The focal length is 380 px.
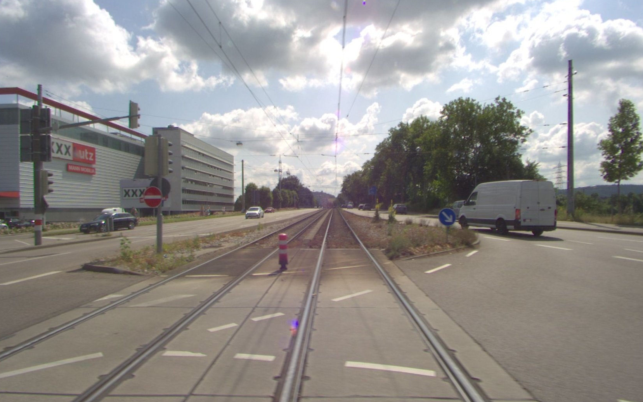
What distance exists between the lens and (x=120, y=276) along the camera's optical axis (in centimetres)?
807

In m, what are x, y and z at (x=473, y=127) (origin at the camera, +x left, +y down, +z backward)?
(-17.60, -8.23, -45.02)

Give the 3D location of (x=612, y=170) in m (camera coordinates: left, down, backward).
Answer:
(-19.96, -2.02, -26.74)

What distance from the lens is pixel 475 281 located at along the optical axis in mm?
7446

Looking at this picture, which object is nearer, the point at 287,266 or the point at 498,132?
the point at 287,266

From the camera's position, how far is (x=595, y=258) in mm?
10882

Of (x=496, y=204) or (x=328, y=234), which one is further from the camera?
(x=328, y=234)

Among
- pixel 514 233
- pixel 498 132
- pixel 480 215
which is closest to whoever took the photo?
pixel 514 233

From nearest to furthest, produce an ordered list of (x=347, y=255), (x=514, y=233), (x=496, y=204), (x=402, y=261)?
(x=402, y=261)
(x=347, y=255)
(x=514, y=233)
(x=496, y=204)

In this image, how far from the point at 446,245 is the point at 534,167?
123 feet

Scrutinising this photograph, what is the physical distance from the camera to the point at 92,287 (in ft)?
22.9

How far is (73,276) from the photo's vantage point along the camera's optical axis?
8102mm

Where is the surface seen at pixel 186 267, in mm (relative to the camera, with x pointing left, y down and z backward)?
(3337, 1575, -9267)

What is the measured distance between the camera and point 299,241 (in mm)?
16925

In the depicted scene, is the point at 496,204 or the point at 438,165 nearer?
the point at 496,204

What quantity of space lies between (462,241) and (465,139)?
3646cm

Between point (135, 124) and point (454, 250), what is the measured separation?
47.3ft

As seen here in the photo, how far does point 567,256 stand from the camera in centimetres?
1109

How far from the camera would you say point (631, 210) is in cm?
2665

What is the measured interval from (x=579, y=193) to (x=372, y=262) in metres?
35.1

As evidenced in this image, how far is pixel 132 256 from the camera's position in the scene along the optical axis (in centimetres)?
1011

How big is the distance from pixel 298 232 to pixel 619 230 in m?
18.6

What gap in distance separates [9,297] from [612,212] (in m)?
36.6
